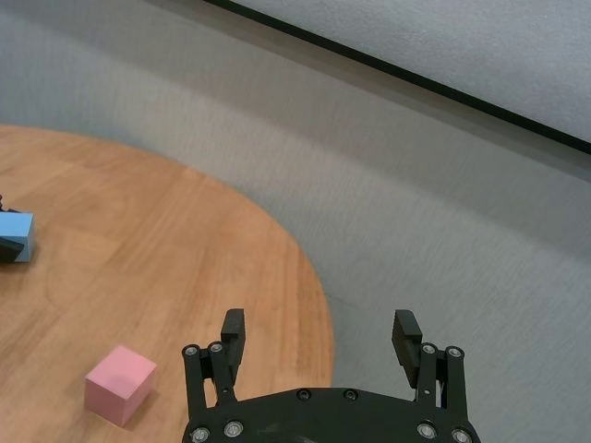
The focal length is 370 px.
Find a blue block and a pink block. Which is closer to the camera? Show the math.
Blue block: pixel (15, 223), depth ~ 31.1 cm
Pink block: pixel (117, 387), depth ~ 22.1 cm
Comparison: 22.1 < 31.1
Closer: pink block
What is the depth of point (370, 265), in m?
0.577
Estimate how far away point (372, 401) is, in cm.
10.7
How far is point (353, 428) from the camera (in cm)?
9.9
